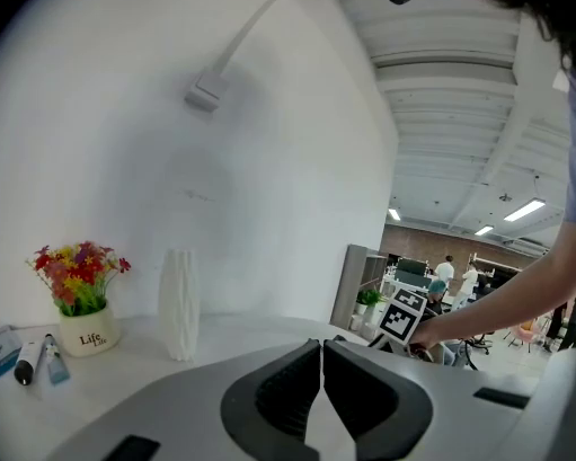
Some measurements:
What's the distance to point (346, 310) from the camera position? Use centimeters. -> About 103 cm.
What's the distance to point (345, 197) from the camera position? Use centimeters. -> About 97 cm.
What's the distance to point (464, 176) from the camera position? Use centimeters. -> About 178 cm.
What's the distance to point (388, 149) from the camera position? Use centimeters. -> About 148 cm.
